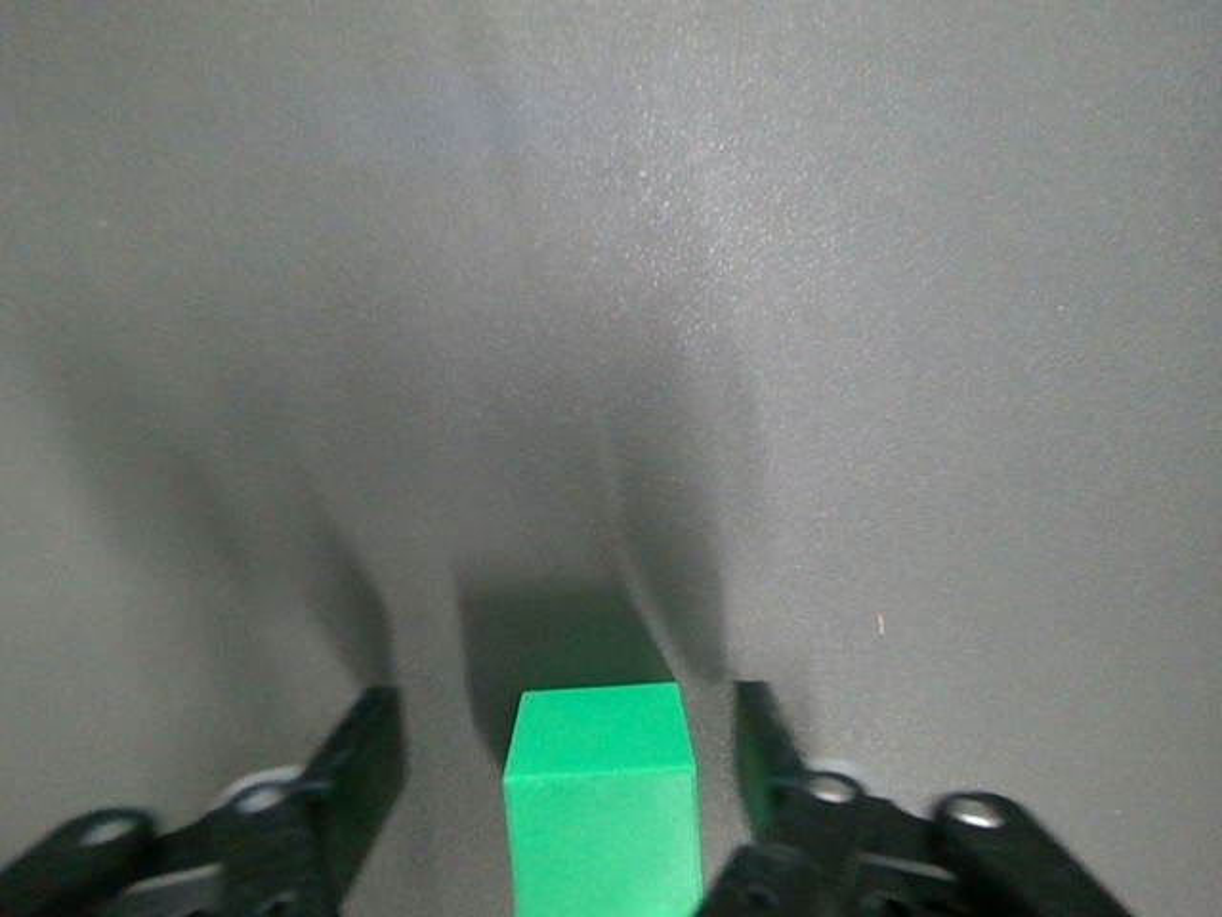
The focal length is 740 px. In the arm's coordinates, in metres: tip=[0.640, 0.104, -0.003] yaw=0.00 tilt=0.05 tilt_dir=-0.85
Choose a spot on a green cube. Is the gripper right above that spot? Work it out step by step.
Green cube: pixel (596, 789)
Spot straight below the gripper: (570, 746)
Error right in the picture ~ 0.006 m
Error up in the picture ~ 0.012 m, ignoring height (the point only appears below the landing spot because of the viewpoint)
Picture right, in the arm's axes = (cos(yaw), sin(yaw)) = (cos(0.00), sin(0.00)) = (1.000, 0.000)
Picture up, in the arm's axes = (-sin(yaw), cos(yaw)) = (0.000, 1.000)
Move = error right * picture right + error up * picture up = 0.006 * (1.000, 0.000) + 0.012 * (0.000, 1.000) = (0.006, 0.012) m
Goal = tip + move = (0.640, 0.104) + (0.006, 0.012) = (0.646, 0.116) m
Length of the move = sqrt(0.006**2 + 0.012**2) = 0.013 m
Lined up (within 0.02 m)? 0.013 < 0.02, so yes
